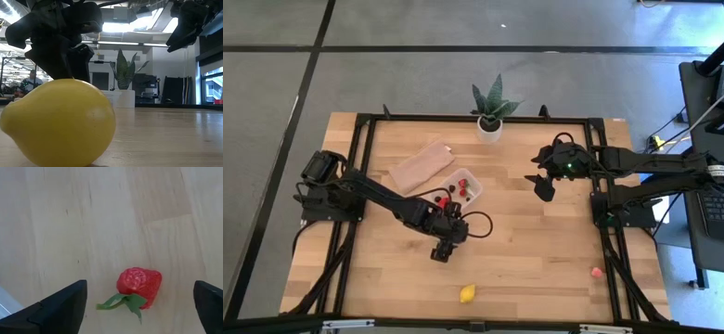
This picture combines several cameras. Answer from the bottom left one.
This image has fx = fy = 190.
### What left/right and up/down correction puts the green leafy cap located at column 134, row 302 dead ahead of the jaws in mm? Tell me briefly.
1 millimetre left and 20 millimetres down, roughly.

